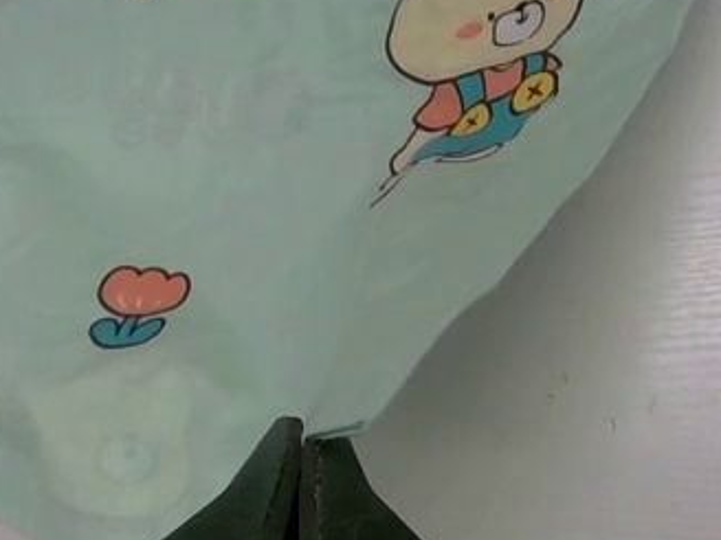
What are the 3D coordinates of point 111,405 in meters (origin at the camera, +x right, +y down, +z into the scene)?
(-0.086, 0.047, 0.295)

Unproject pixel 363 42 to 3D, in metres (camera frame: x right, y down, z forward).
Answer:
(0.001, -0.076, 0.298)

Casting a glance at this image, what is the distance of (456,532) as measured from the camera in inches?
10.11

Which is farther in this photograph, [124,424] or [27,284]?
[27,284]

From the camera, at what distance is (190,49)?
12.85 inches

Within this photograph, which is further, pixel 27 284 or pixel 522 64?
pixel 27 284

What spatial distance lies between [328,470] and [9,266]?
25.1 cm

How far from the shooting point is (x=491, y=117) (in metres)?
0.272

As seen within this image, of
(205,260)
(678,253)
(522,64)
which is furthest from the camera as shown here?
(205,260)

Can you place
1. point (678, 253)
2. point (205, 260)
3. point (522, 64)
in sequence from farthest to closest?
point (205, 260) → point (522, 64) → point (678, 253)

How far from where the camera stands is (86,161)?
0.333 metres

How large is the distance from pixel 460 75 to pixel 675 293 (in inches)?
3.73

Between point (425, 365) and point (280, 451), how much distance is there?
0.507 ft

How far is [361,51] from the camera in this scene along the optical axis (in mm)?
297

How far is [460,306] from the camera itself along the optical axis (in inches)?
10.13

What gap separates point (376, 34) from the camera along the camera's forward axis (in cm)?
29.6

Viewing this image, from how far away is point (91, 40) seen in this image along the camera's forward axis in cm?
34.5

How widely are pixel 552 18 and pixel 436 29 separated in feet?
0.123

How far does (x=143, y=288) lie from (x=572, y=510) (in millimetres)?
163

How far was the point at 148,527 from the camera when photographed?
280mm

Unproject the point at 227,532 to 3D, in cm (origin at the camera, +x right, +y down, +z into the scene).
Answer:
(-1.4, 2.8, 9.1)

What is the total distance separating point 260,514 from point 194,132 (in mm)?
239

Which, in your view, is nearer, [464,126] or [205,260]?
[464,126]
